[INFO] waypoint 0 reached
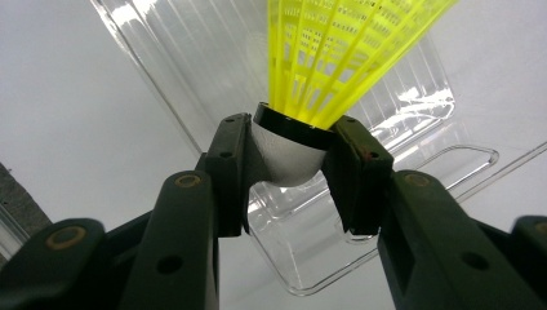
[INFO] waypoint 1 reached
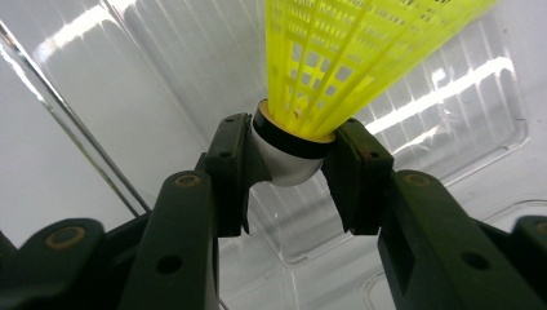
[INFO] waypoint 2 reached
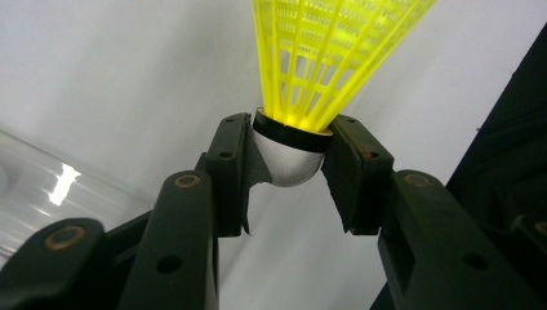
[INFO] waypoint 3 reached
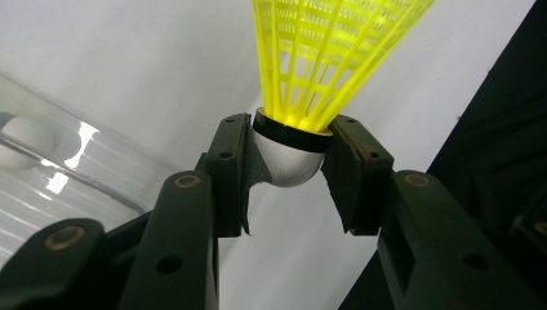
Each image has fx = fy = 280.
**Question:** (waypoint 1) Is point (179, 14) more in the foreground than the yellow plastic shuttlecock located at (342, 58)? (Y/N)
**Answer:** N.

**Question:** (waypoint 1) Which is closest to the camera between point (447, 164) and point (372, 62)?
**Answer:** Point (372, 62).

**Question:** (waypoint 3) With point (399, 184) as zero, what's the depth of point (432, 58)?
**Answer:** Approximately 0.108 meters.

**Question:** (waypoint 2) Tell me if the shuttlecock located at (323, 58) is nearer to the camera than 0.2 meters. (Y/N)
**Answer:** Y.

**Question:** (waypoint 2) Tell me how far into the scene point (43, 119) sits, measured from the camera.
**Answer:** Approximately 0.143 meters.

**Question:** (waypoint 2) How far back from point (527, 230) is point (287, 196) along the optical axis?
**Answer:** Approximately 0.097 meters.

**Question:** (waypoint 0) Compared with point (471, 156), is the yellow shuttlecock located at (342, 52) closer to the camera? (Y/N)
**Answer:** Y.

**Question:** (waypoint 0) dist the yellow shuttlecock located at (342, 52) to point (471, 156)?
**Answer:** Approximately 0.188 meters.

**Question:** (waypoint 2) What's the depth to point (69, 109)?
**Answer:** Approximately 0.144 meters.

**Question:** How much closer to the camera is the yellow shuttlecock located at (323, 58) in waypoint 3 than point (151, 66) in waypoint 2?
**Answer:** 0.062 meters.

